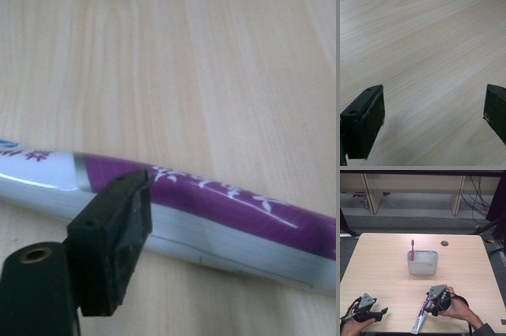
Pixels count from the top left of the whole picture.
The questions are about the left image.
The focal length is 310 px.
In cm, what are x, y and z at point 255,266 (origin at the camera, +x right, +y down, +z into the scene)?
(3.5, 3.9, 11.6)

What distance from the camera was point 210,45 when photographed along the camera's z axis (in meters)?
0.18

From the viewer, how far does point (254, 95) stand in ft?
0.54

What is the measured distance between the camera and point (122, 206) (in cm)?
7.6

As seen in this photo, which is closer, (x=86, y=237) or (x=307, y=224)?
(x=86, y=237)

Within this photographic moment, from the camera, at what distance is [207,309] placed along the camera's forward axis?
12.8 centimetres

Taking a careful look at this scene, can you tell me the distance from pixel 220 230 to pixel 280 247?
0.079ft

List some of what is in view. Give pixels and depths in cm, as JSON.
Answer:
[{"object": "tube", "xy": [203, 201], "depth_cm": 11.6}]

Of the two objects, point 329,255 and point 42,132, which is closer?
point 329,255

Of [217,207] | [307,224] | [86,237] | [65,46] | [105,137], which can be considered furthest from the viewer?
[65,46]

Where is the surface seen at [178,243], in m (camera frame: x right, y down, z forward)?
(0.004, 0.028, 0.116)

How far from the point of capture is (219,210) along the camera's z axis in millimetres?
116

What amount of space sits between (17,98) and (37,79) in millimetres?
15

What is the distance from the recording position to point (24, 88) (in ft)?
0.57

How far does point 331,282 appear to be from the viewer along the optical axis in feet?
0.34

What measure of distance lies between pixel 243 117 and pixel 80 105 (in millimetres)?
86

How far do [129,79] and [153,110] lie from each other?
24 mm

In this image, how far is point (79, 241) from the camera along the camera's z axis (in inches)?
2.65
